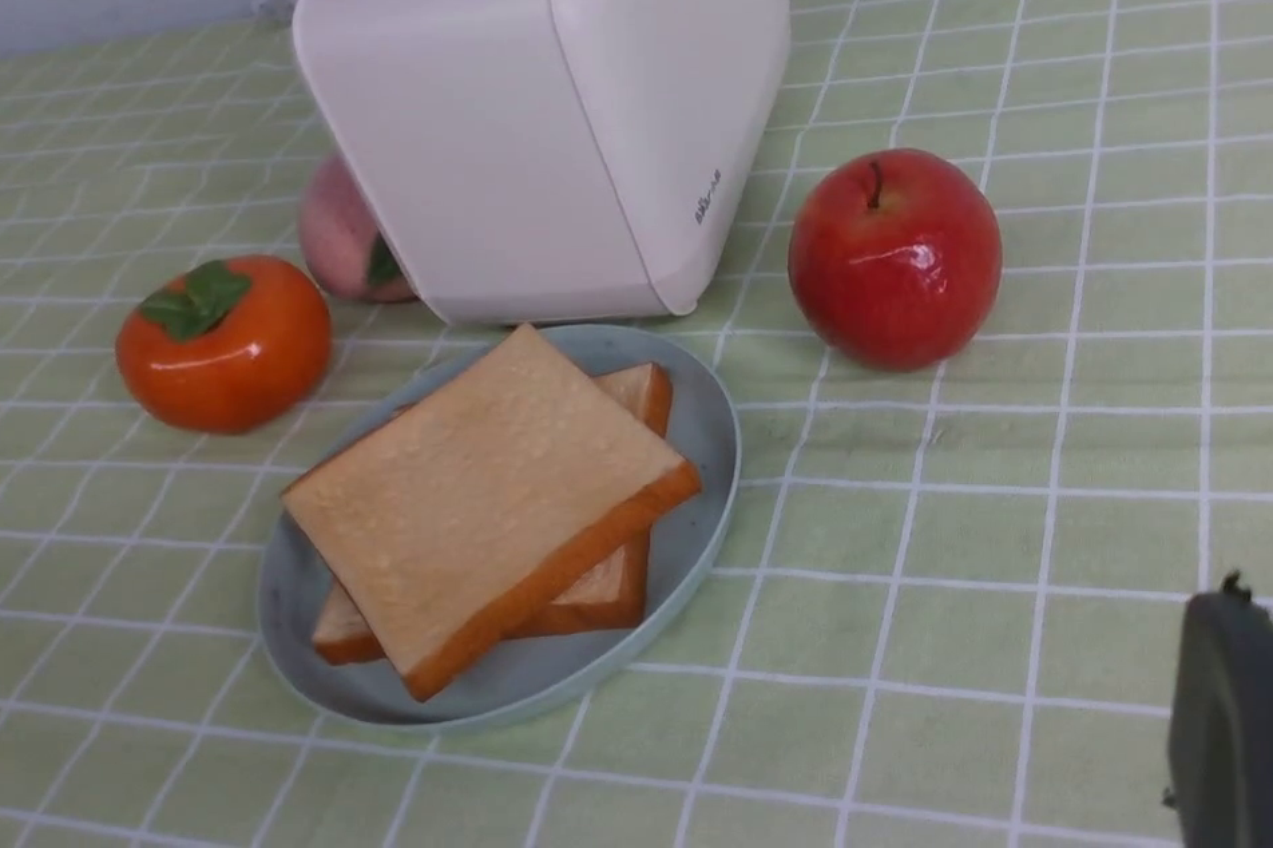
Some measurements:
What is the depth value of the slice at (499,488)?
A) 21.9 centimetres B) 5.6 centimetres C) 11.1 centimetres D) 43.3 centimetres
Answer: D
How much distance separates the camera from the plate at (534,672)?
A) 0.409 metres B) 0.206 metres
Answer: A
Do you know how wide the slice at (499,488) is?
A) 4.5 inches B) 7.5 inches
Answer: A
